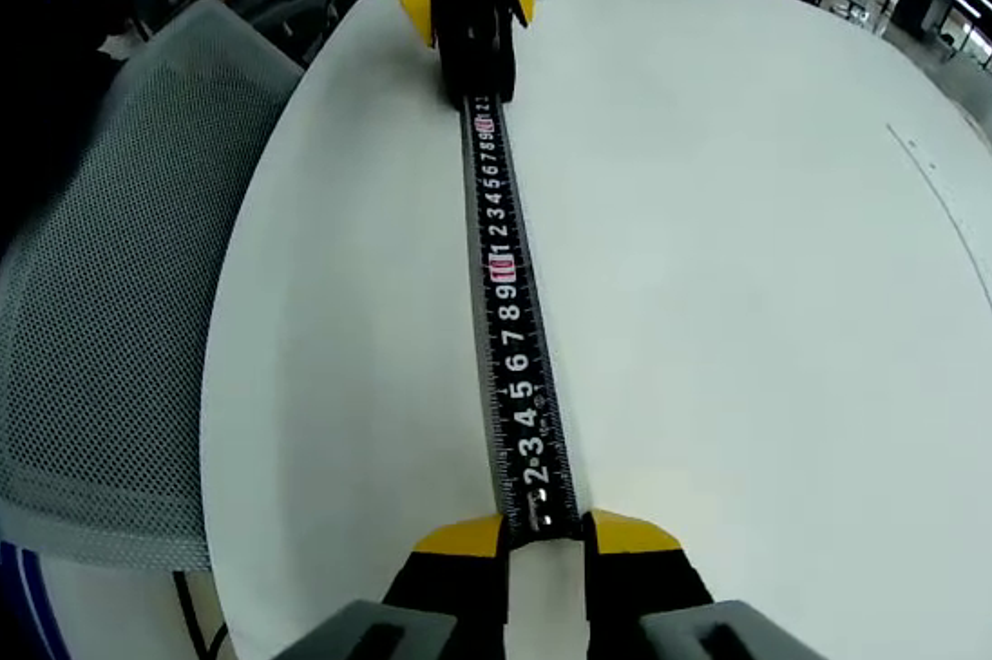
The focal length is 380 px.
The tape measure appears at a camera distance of 12.5 centimeters.
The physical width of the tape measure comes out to 2.4 centimeters.
